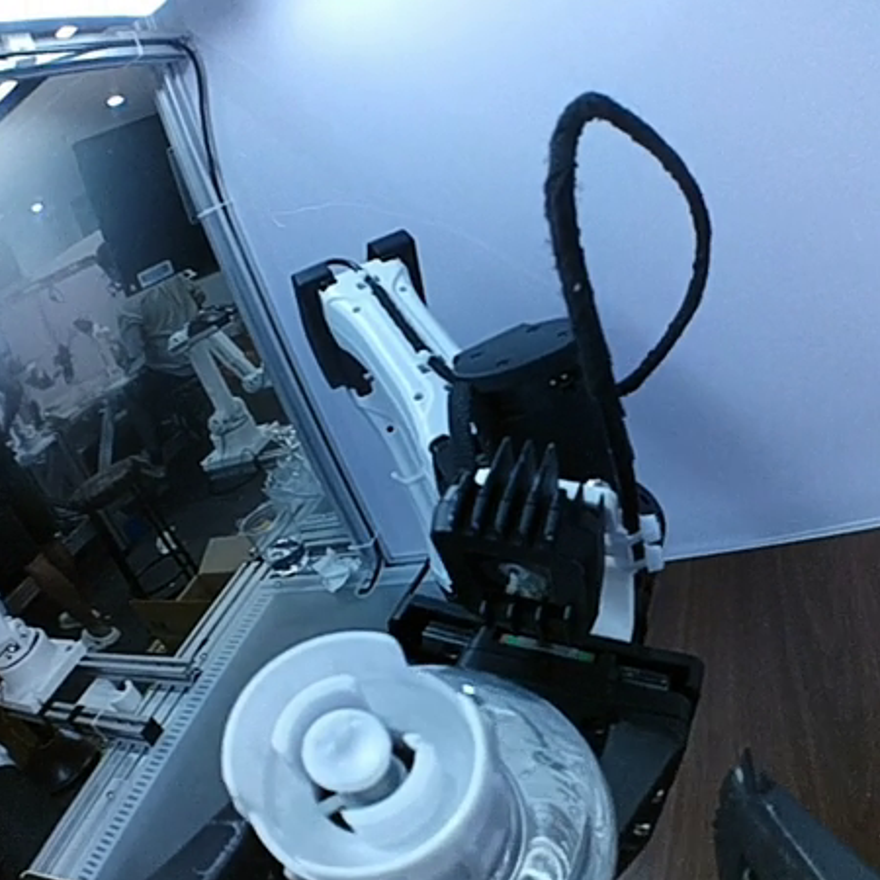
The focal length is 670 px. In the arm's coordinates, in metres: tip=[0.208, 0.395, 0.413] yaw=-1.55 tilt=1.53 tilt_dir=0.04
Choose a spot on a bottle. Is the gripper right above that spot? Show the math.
Bottle: pixel (431, 796)
Spot straight below the gripper: (509, 810)
Offset right in the picture ≈ -0.001 m
Offset up in the picture ≈ -0.016 m (as if seen from straight overhead; perspective puts the point's pixel above the landing spot)
Picture right, in the arm's axes = (cos(yaw), sin(yaw)) = (cos(-1.55), sin(-1.55)) = (0.021, -1.000)
Picture up, in the arm's axes = (-sin(yaw), cos(yaw)) = (1.000, 0.021)
Move = offset right · picture right + offset up · picture up = -0.001 · (0.021, -1.000) + (-0.016) · (1.000, 0.021) = (-0.016, 0.001) m
Goal = tip + move = (0.208, 0.395) + (-0.016, 0.001) = (0.192, 0.396) m
Distance to move = √((-0.016)² + 0.001²) = 0.016 m
Lined up (within 0.02 m)? 0.016 < 0.02, so yes
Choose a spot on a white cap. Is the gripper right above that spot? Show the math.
White cap: pixel (364, 773)
Spot straight below the gripper: (509, 810)
Offset right in the picture ≈ -0.007 m
Offset up in the picture ≈ -0.015 m (as if seen from straight overhead; perspective puts the point's pixel above the landing spot)
Picture right, in the arm's axes = (cos(yaw), sin(yaw)) = (cos(-1.55), sin(-1.55)) = (0.021, -1.000)
Picture up, in the arm's axes = (-sin(yaw), cos(yaw)) = (1.000, 0.021)
Move = offset right · picture right + offset up · picture up = -0.007 · (0.021, -1.000) + (-0.015) · (1.000, 0.021) = (-0.015, 0.007) m
Goal = tip + move = (0.208, 0.395) + (-0.015, 0.007) = (0.193, 0.402) m
Distance to move = √((-0.015)² + 0.007²) = 0.017 m
Lined up (within 0.02 m)? 0.017 < 0.02, so yes
